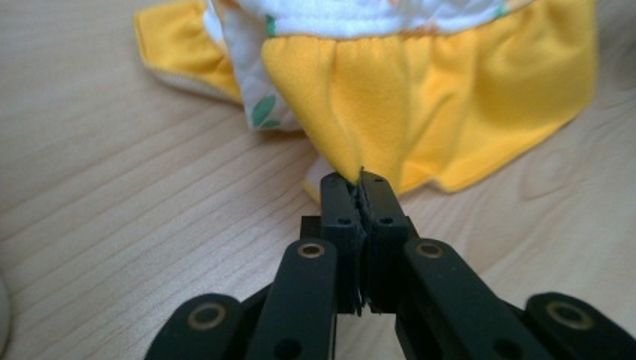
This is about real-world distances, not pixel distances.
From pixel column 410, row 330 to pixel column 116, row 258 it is 105 millimeters.
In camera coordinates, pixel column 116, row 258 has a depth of 118 millimeters.
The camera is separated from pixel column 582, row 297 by 140 millimeters.
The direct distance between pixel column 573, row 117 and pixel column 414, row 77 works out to 117 millimeters.
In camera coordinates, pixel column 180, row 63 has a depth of 151 millimeters.
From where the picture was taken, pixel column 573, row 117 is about 183 millimeters away.
